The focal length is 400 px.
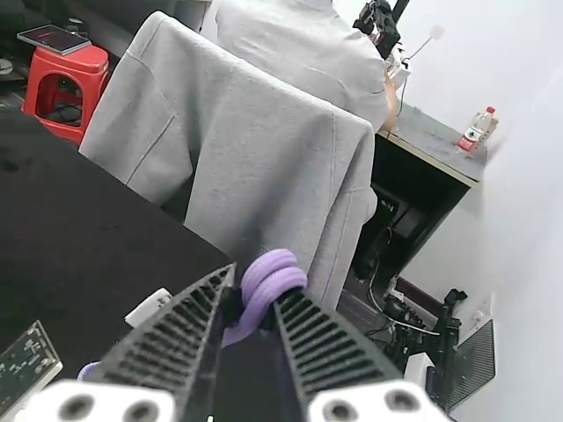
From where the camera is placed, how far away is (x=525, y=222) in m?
1.603

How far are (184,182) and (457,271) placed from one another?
5.116ft

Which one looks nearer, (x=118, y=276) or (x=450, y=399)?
(x=118, y=276)

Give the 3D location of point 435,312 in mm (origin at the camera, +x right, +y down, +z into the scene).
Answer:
(787, 519, 1973)

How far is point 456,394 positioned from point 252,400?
1.210 metres

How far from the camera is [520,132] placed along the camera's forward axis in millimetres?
1798

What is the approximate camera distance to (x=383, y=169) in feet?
6.375

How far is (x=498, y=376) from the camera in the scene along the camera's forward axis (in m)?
1.206

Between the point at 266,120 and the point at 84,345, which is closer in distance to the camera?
the point at 84,345

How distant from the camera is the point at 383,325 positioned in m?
1.785

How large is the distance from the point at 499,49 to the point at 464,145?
43.8 centimetres

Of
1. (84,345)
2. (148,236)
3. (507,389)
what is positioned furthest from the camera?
(507,389)

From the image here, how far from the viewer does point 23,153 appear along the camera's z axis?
0.654m

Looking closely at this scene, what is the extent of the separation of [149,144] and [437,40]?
1588 mm

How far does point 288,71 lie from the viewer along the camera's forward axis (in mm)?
810

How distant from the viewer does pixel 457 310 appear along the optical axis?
187.2 cm

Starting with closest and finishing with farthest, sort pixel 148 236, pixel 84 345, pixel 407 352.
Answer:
1. pixel 84 345
2. pixel 148 236
3. pixel 407 352

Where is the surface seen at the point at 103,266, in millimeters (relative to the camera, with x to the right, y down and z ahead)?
(-231, 80, 537)

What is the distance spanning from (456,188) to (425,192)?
0.462 ft

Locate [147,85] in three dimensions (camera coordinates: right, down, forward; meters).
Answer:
(-0.251, -0.237, 0.780)

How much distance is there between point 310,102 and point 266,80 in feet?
0.289

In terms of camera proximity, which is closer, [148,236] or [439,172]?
[148,236]

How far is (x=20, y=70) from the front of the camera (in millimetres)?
1992
